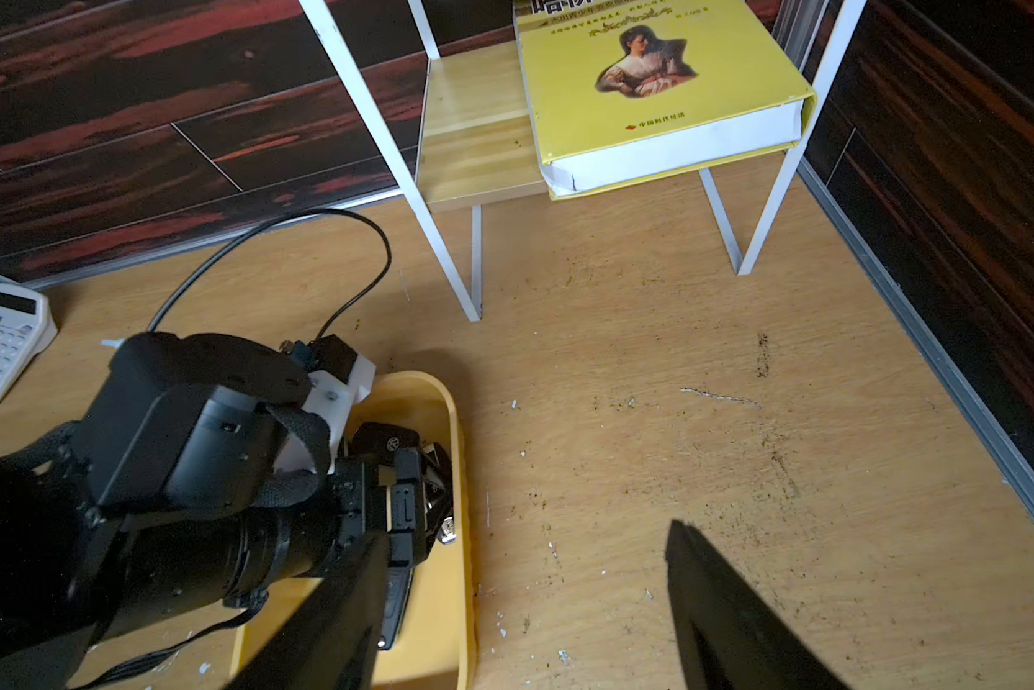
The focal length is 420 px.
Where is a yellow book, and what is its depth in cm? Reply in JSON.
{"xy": [654, 61], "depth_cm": 29.7}
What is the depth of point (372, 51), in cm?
46.5
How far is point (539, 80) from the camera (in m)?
0.314
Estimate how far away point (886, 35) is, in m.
0.393
